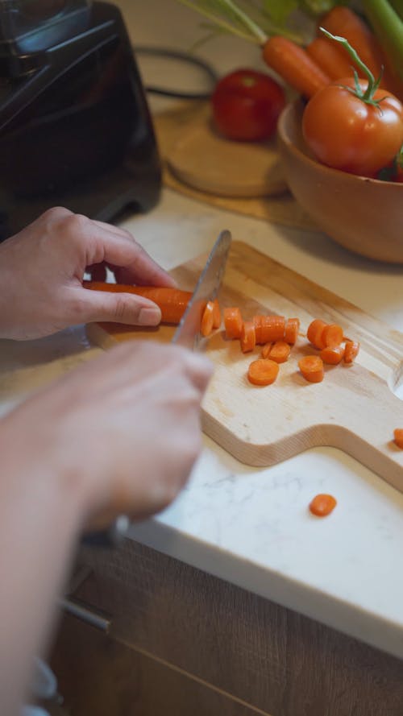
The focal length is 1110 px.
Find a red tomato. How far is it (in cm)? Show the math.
Pixel: (247, 105)
Opposite edges: (235, 138), (259, 72)
Size in the image = sqrt((259 - 235)**2 + (138 - 72)**2) = 70 px
Real size ~ 7.6 cm
Depth = focal length * real size / size in the image = 1110 * 7.6 / 70 = 120.5 cm
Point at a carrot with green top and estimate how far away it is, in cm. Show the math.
Pixel: (294, 65)
Opposite edges: (266, 41), (321, 88)
Size in the image = sqrt((321 - 266)**2 + (88 - 41)**2) = 72 px
Real size ~ 6.8 cm
Depth = focal length * real size / size in the image = 1110 * 6.8 / 72 = 104.8 cm
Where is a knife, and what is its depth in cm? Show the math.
Pixel: (180, 338)
Opposite edges: (103, 546), (229, 232)
Size in the image = sqrt((229 - 103)**2 + (546 - 232)**2) = 338 px
Real size ~ 27.2 cm
Depth = focal length * real size / size in the image = 1110 * 27.2 / 338 = 89.3 cm
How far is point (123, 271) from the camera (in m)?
0.965
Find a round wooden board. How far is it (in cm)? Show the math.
Pixel: (226, 163)
Opposite edges: (171, 148), (284, 180)
Size in the image = sqrt((284 - 171)**2 + (180 - 148)**2) = 117 px
Real size ~ 12.3 cm
Depth = focal length * real size / size in the image = 1110 * 12.3 / 117 = 116.7 cm
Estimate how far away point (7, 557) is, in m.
0.677
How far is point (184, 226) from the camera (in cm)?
109.5
